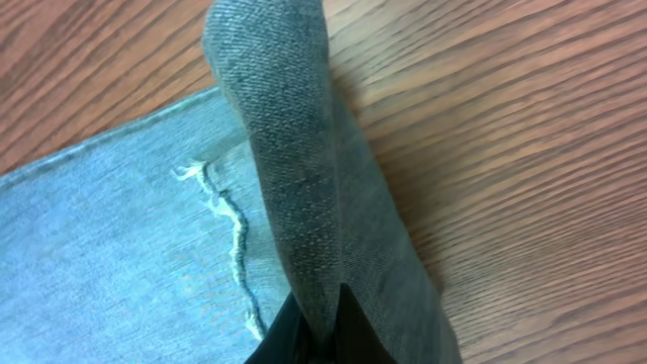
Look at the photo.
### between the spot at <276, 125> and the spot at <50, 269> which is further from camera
The spot at <50, 269>.

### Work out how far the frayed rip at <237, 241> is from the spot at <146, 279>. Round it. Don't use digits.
Seven centimetres.

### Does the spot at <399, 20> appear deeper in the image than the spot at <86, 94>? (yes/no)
No.

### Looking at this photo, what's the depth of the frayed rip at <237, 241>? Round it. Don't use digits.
Twenty centimetres.

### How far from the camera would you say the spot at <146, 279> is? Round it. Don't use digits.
Twenty-two centimetres.

